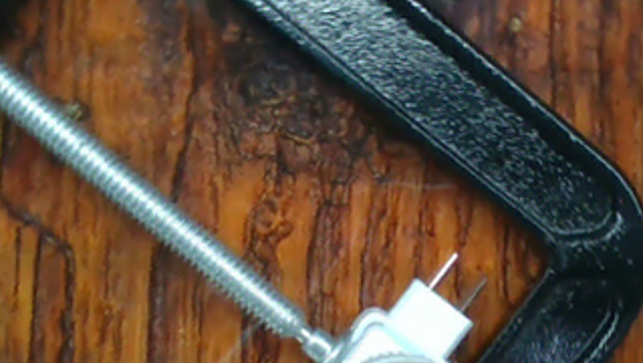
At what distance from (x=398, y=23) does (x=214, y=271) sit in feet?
0.383

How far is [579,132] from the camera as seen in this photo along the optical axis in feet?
1.167

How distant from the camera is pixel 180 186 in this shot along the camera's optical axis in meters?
0.364

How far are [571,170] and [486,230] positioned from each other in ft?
0.135

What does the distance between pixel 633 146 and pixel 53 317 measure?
0.779 ft

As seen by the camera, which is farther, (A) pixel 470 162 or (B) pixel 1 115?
(B) pixel 1 115

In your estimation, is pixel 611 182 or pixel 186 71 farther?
pixel 186 71

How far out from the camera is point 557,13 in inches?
14.10

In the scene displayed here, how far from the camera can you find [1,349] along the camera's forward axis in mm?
367

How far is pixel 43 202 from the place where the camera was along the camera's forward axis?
0.368 m

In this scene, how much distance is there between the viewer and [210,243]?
1.132ft

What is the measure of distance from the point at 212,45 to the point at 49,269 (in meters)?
0.107

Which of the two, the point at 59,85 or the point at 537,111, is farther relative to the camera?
the point at 59,85

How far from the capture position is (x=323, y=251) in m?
0.361

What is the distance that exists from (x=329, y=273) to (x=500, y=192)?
0.075 metres

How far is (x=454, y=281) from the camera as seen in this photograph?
358 mm

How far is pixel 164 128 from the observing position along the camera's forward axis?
0.366 m

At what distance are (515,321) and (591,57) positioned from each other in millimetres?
110

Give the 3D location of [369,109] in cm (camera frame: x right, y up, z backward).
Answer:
(1.9, 2.8, -36.2)

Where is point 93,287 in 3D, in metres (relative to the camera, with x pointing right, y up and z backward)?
(-0.087, -0.041, -0.366)

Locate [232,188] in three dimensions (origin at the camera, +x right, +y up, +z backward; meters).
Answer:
(-0.034, -0.003, -0.364)
